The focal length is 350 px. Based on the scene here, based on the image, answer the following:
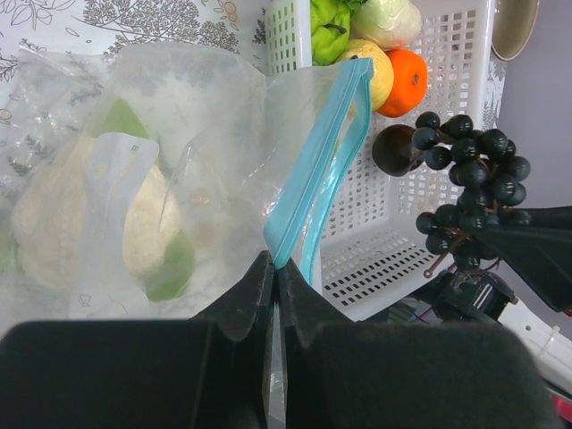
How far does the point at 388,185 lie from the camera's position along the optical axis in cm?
49.9

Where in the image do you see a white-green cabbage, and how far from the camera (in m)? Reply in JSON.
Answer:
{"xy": [90, 214], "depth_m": 0.236}

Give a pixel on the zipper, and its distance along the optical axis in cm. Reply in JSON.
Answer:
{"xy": [318, 161], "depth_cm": 13.4}

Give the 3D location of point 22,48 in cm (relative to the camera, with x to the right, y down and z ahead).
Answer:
(-17.8, -11.8, 24.1)

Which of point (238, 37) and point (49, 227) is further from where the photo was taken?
point (238, 37)

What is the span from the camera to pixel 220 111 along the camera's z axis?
1.055ft

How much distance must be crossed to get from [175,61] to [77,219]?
153 mm

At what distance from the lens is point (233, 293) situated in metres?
0.096

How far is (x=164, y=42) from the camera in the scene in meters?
0.290

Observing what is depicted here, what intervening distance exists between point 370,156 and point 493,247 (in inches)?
9.22

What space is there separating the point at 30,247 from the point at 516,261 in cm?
34.9

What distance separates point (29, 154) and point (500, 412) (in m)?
0.314

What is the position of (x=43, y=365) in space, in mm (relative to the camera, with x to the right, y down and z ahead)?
(-21, 13, 31)

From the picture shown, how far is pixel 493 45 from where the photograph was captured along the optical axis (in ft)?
1.672

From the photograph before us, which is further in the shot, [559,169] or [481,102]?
[559,169]

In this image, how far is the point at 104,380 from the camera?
1.19 inches

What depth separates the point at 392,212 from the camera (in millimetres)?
512

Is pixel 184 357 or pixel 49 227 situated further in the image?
pixel 49 227

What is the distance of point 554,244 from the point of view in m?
0.234
